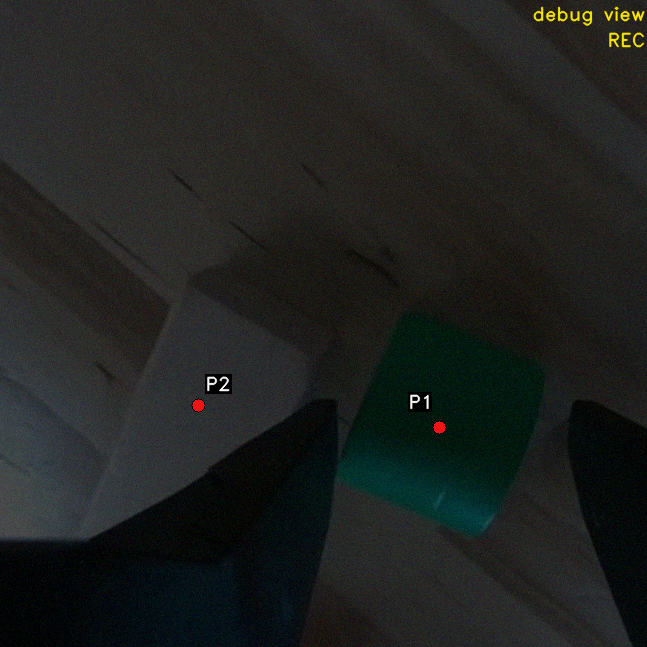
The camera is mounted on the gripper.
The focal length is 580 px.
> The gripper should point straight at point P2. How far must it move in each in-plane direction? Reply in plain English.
Needs 5.3cm left and 0.1cm up to point at point P2.
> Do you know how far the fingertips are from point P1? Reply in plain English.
1.1cm.
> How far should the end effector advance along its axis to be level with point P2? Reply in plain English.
It's 0.8cm.
